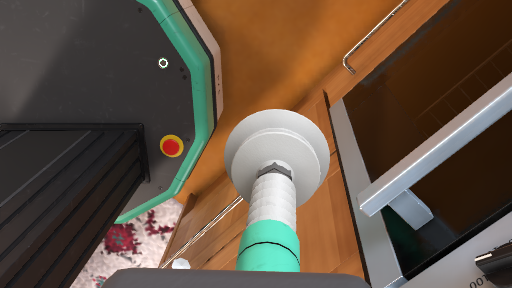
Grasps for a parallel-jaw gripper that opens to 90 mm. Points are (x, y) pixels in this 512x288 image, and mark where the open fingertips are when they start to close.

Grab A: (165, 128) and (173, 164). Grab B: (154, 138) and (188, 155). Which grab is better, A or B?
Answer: A

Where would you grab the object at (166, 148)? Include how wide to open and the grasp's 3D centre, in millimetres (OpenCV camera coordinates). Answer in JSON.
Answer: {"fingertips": [[170, 157], [171, 135]], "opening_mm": 49, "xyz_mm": [-169, 5, 889]}

